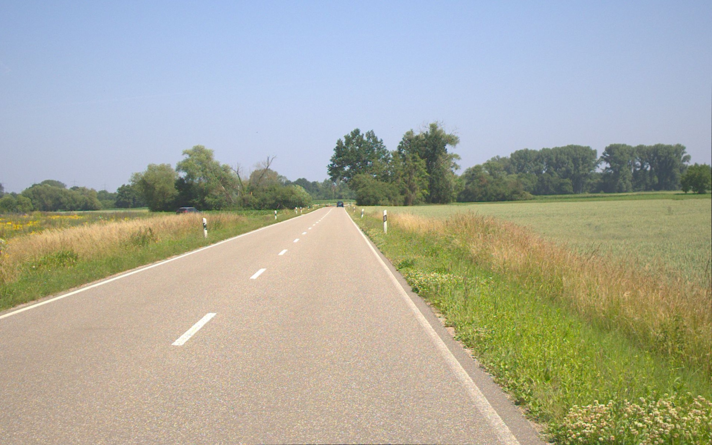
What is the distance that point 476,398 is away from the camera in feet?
32.5

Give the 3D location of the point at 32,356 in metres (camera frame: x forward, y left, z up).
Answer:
(12.82, 3.24, -1.38)

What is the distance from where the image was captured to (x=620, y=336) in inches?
511

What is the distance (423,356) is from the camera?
12.6 m

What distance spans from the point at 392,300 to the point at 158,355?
758cm

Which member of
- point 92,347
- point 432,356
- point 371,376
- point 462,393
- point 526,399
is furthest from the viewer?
point 92,347

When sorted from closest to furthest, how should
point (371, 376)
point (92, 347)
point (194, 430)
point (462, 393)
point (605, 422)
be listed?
point (605, 422)
point (194, 430)
point (462, 393)
point (371, 376)
point (92, 347)

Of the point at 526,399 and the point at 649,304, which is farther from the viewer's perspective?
the point at 649,304

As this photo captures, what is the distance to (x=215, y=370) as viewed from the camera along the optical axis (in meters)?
11.6

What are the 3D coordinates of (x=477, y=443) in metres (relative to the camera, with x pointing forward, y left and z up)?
(8.04, -0.78, -1.42)

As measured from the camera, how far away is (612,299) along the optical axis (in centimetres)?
1606

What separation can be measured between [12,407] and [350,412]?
8.36 ft

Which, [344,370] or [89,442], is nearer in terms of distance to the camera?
[89,442]

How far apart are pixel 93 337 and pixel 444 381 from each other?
5164 millimetres

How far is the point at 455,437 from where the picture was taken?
8.26m

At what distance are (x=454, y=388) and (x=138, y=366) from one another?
3.16m

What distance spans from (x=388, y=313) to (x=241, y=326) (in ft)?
8.20

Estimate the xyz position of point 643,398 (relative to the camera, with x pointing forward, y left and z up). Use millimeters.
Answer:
(8483, -1936, -1199)

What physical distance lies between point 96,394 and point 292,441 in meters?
2.69

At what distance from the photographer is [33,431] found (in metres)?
8.56

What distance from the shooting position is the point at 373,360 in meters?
12.3

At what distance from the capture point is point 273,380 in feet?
35.8

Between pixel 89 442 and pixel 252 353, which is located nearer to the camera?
pixel 89 442
